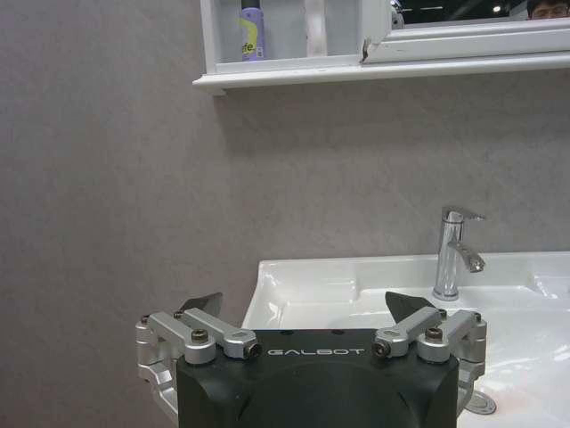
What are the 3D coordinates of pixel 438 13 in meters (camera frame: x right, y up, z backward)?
(0.260, 0.356, -0.600)

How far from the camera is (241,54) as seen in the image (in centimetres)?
69.2

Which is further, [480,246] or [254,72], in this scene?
[480,246]

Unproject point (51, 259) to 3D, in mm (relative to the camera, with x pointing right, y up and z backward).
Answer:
(-563, -96, -823)

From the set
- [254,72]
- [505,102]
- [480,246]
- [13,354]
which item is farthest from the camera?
[13,354]

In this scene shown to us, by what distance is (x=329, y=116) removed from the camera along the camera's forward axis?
713 millimetres

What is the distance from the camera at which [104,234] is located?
80.1cm

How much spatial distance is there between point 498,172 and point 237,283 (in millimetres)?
611

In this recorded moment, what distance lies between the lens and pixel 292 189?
0.752 m

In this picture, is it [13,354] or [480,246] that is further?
[13,354]

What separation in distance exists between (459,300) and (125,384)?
2.724ft

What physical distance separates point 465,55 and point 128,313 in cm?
88.6

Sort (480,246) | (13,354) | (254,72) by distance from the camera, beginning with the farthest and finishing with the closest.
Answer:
(13,354) → (480,246) → (254,72)

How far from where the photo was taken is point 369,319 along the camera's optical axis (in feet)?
2.218

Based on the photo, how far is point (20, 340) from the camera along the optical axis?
88.0 centimetres

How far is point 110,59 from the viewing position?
2.336ft

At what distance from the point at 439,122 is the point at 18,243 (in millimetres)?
985

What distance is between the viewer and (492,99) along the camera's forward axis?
68.9cm

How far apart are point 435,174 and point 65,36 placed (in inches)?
31.99

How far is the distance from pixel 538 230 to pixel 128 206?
0.897 m

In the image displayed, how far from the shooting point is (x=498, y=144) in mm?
708

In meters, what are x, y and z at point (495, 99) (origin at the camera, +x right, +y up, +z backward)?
(0.411, 0.238, -0.689)

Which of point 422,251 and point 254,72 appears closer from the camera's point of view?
point 254,72
